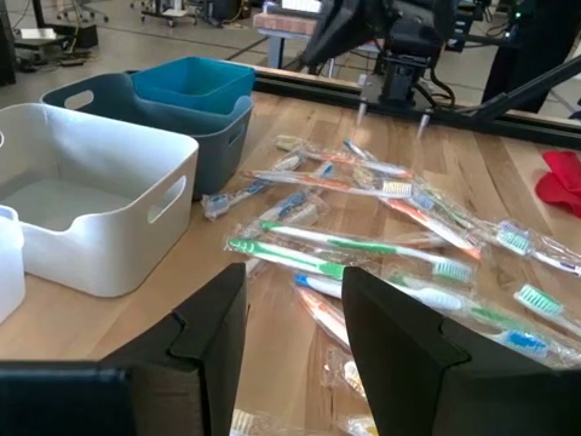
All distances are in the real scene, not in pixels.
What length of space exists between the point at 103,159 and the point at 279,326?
0.243 meters

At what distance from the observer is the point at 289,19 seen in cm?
174.3

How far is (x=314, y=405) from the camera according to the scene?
0.777 ft

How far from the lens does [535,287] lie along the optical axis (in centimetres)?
36.1

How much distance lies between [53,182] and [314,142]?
1.145 ft

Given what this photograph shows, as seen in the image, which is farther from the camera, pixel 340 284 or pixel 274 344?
pixel 340 284

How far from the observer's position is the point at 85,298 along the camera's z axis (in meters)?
0.282

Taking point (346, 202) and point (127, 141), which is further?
point (346, 202)

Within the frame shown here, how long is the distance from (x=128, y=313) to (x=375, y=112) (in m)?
0.582

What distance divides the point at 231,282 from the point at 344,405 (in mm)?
181

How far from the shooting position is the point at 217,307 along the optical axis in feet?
0.257

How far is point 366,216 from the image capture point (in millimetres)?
426

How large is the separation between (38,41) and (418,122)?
172.59 inches

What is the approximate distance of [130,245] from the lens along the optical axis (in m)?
0.265

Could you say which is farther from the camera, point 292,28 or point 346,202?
point 292,28

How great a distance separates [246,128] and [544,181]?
40.8 cm

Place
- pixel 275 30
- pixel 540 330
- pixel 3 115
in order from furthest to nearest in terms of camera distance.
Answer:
pixel 275 30 → pixel 3 115 → pixel 540 330

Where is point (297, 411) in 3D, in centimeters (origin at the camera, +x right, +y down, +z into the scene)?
(0.4, 11.5, 23.2)

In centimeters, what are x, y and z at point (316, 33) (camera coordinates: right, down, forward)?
(2.5, -18.1, 38.9)

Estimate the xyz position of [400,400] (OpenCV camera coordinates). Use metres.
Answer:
(0.020, 0.034, 0.075)

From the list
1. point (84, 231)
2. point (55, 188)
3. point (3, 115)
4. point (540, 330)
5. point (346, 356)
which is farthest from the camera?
point (55, 188)

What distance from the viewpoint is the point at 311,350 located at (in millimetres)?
270

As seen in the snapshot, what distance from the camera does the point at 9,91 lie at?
311.6 cm
